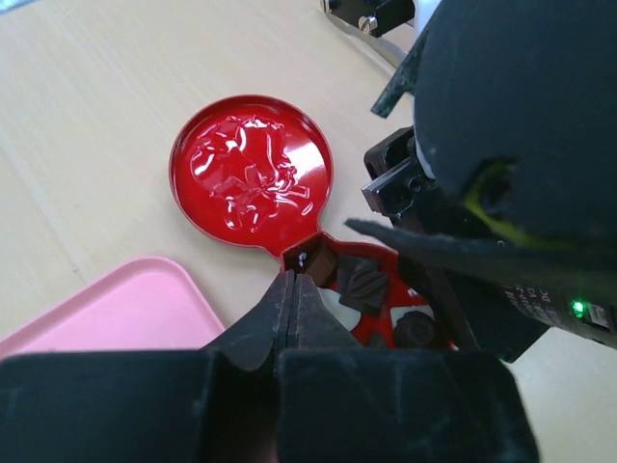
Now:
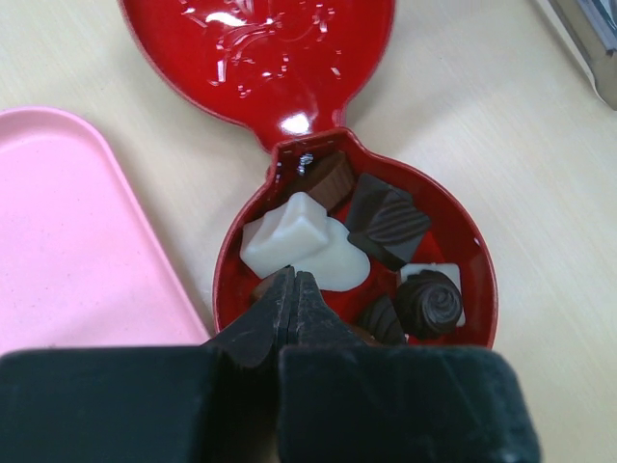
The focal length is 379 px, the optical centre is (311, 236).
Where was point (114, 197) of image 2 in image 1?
[191, 304]
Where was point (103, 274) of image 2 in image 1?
hidden
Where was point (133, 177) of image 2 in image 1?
[201, 290]
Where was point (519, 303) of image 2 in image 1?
hidden
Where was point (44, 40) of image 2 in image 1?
[141, 215]
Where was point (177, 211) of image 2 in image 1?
[232, 307]
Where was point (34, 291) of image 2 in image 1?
hidden
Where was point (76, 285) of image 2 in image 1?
hidden
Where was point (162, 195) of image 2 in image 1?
[221, 298]
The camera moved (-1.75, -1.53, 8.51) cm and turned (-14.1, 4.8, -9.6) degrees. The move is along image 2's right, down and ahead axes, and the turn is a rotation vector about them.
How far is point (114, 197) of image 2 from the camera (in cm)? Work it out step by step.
Same point in image 1: (191, 304)
Lens distortion: small
With the camera's turn undone = (191, 304) rotated by (14.1, -4.8, 9.6) degrees = (154, 187)
Disparity in x = 154 - 114 = 40 px
Pixels from centre = 154 - 311 = -157 px
Depth = (focal length × move right - pixels from centre × move ahead) / disparity = (379 × (-1.75) - (-157) × 8.51) / 40 = (-663.25 - (-1336.07)) / 40 = 672.82 / 40 = 16.8 cm
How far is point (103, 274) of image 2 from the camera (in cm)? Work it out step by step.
Same point in image 1: hidden, so can't triangulate
Estimated depth ≈ 15.7 cm
